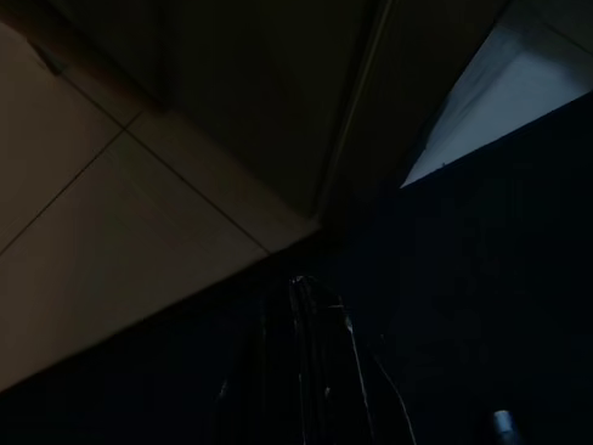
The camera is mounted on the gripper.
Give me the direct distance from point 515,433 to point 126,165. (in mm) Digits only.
679
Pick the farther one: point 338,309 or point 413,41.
point 413,41
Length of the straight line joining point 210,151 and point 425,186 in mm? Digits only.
333
